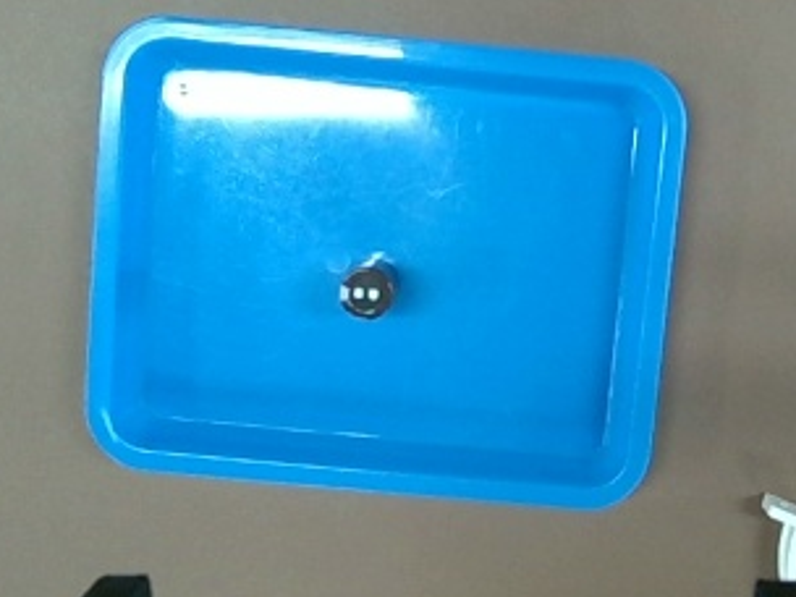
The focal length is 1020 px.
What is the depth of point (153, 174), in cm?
60.1
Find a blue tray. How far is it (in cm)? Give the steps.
Location: (195, 430)
Edges: (96, 238), (669, 290)
Apparent size = √((669 − 96)² + (290 − 238)²) = 575 px
Actual size ≈ 33.3 cm
Distance = focal length × actual size / apparent size = 1020 × 33.3 / 575 = 59.1 cm
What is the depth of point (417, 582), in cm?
63.2
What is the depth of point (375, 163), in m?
0.605
